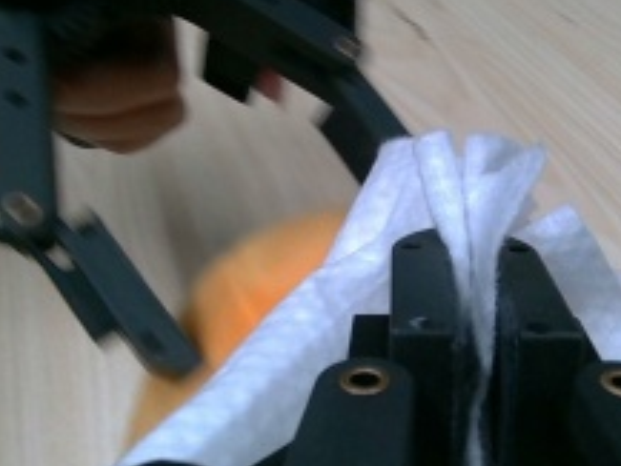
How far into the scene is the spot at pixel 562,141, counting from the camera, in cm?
27.7
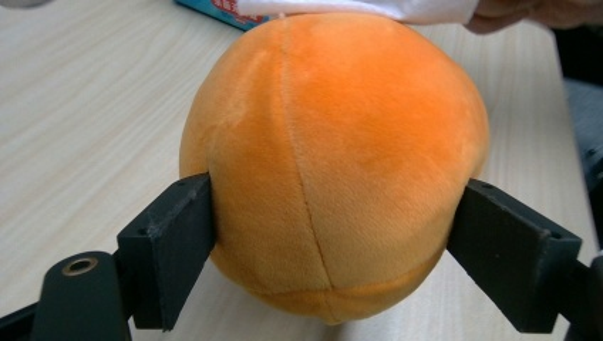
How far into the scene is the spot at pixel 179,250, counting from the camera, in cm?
7.1
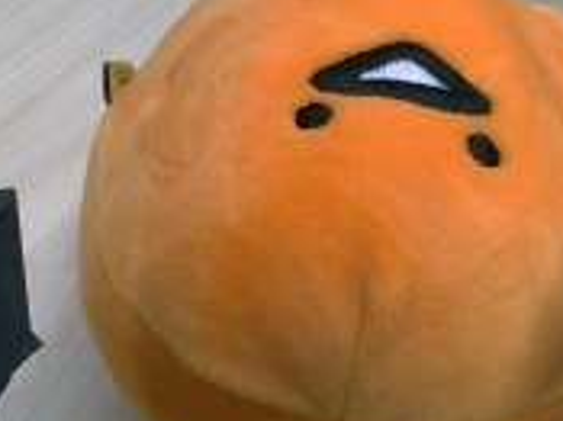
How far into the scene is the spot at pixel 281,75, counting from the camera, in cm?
10.6
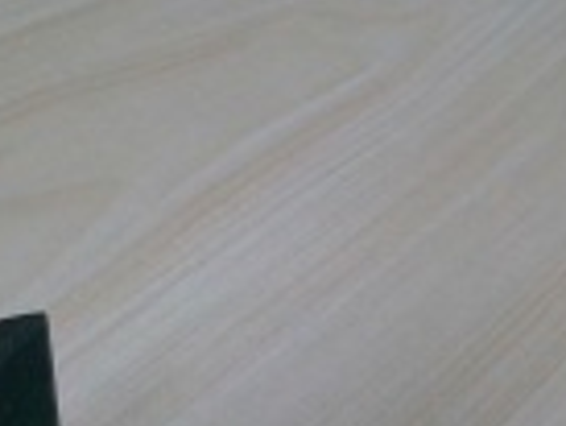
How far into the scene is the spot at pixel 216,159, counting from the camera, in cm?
19.3
